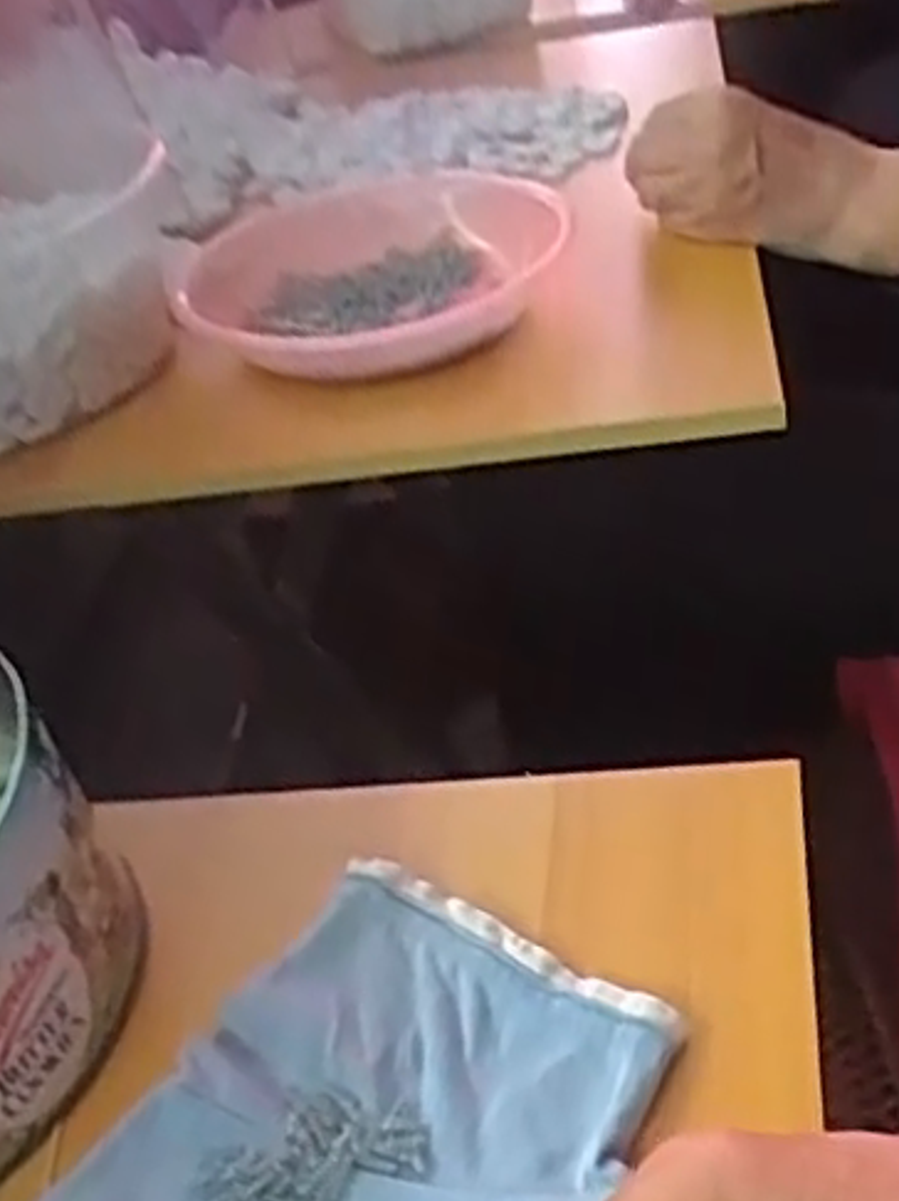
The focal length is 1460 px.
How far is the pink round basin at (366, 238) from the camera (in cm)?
73.6
